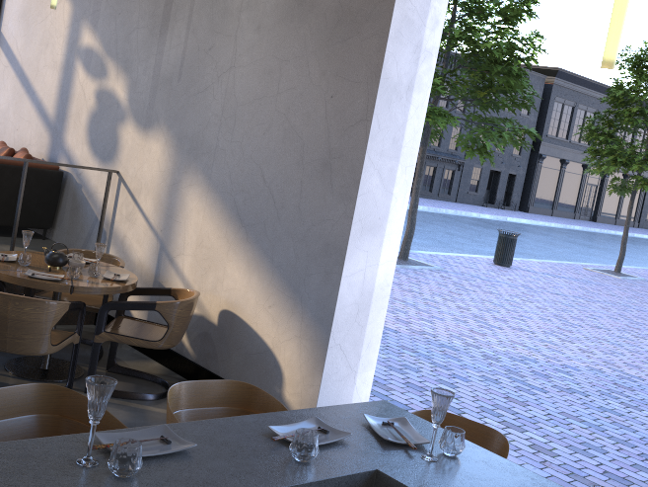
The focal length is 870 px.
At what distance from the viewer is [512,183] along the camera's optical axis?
1818 inches

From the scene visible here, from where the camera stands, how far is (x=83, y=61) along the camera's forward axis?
8.48 metres

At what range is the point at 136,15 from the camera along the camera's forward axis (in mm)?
7813

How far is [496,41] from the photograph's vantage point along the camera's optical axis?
597 inches

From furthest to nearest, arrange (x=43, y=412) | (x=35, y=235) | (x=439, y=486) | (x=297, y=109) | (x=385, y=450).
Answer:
1. (x=35, y=235)
2. (x=297, y=109)
3. (x=43, y=412)
4. (x=385, y=450)
5. (x=439, y=486)

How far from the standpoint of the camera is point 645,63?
22381 mm

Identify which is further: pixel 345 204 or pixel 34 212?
pixel 34 212

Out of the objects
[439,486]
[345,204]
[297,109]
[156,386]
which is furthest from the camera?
[156,386]

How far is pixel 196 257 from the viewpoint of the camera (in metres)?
6.92

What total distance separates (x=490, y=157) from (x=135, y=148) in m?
8.91

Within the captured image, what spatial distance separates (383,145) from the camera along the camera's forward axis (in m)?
5.72

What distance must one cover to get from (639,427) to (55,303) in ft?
17.9

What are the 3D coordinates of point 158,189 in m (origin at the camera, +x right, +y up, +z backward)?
(-1.38, 0.46, -7.39)

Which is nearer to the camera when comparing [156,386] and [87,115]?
[156,386]

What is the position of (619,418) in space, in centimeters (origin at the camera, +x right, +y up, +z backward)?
(283, -167, -830)

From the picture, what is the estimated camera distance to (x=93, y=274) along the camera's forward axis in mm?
6320

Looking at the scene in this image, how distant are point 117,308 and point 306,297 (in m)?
1.31

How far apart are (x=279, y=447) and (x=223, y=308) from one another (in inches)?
156

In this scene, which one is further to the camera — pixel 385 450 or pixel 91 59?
pixel 91 59

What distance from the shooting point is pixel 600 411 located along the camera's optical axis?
8.43 m

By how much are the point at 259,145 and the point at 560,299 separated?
1054cm

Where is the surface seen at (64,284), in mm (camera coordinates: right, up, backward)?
(-1722, -272, -5940)

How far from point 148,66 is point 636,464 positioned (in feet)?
17.2
